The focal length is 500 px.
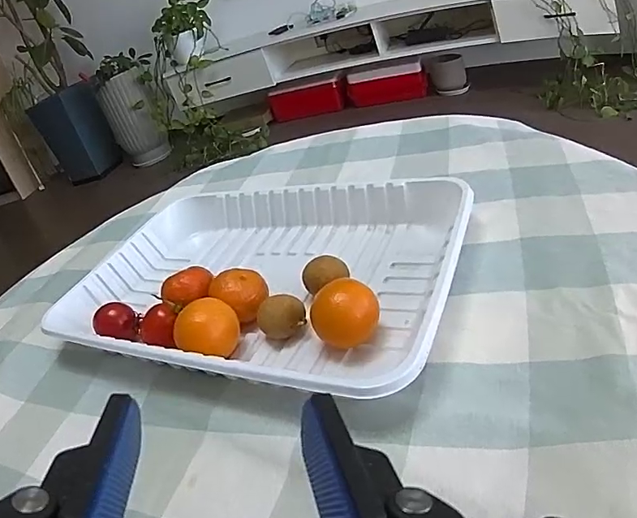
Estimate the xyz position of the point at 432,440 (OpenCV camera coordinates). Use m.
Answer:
(0.053, 0.079, 0.208)

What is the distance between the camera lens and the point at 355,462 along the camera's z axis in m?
0.093

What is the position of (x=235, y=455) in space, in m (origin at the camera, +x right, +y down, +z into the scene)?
(-0.038, 0.097, 0.229)

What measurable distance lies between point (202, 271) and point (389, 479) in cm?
26.4

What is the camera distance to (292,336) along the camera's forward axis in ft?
0.959

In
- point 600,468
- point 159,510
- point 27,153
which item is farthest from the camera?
point 27,153

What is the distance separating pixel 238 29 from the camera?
2.249 m

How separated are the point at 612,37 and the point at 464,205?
1.959m

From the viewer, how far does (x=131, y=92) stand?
2.233 meters

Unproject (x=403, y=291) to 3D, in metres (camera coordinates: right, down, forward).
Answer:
(0.053, 0.019, 0.303)

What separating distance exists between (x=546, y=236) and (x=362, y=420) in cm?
18.0

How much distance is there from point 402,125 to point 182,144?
6.949ft

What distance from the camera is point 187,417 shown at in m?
0.258

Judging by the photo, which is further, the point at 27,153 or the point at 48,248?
the point at 27,153

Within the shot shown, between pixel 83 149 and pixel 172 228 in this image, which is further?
pixel 83 149

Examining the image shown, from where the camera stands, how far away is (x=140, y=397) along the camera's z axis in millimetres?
282

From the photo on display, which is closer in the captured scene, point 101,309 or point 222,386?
point 222,386

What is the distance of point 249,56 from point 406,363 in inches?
82.25

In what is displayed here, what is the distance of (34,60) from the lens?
2.262 metres

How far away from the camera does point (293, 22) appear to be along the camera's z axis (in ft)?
7.183

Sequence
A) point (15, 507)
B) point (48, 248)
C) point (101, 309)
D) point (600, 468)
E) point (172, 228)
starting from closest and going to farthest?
point (15, 507) < point (600, 468) < point (101, 309) < point (172, 228) < point (48, 248)

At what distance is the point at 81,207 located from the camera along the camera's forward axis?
7.402 ft

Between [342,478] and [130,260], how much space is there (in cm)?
35.7
